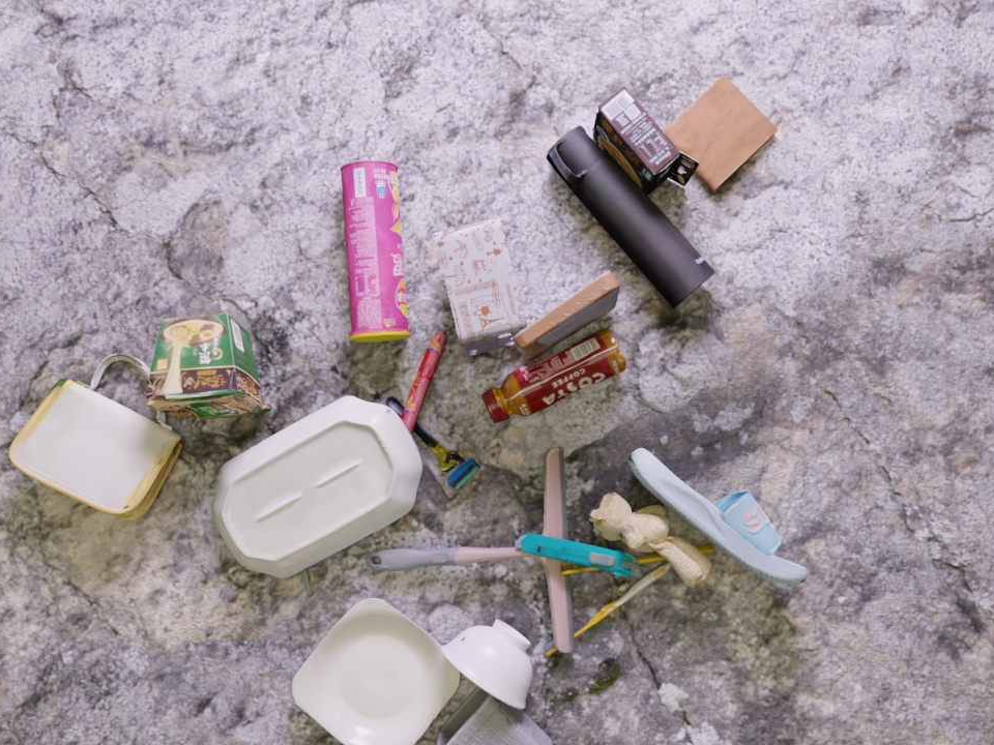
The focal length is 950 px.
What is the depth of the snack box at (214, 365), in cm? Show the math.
Edge pixels: (145, 394), (263, 394)
True size across the line of sight ~ 13.8 cm
Size in pixels = 263 - 145 = 118 px
Depth = focal length * true size / size in pixels = 950 * 13.8 / 118 = 111.1 cm
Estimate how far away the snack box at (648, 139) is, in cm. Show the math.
Edge pixels: (602, 104), (683, 186)
True size across the line of sight ~ 13.7 cm
Size in pixels = sqrt((683 - 602)**2 + (186 - 104)**2) = 115 px
Depth = focal length * true size / size in pixels = 950 * 13.7 / 115 = 113.2 cm
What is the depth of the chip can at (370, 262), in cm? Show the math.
Edge pixels: (370, 160), (381, 341)
True size across the line of sight ~ 21.8 cm
Size in pixels = sqrt((381 - 370)**2 + (341 - 160)**2) = 181 px
Depth = focal length * true size / size in pixels = 950 * 21.8 / 181 = 114.4 cm
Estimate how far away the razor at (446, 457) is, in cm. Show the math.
Edge pixels: (387, 398), (468, 480)
True size across the line of sight ~ 14.1 cm
Size in pixels = sqrt((468 - 387)**2 + (480 - 398)**2) = 115 px
Depth = focal length * true size / size in pixels = 950 * 14.1 / 115 = 116.5 cm
